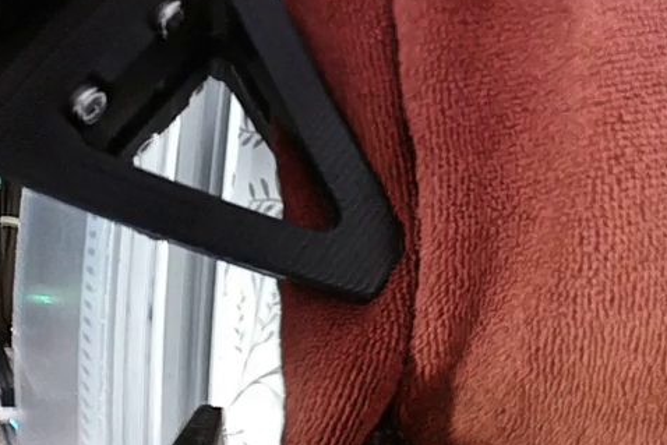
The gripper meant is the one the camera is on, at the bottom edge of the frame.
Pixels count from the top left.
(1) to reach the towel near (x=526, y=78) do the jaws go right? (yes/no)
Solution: Yes
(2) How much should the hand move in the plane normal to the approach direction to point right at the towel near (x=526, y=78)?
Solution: Right 1.6 inches, up 2.8 inches
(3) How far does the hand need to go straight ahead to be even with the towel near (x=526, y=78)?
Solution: 0.5 inches
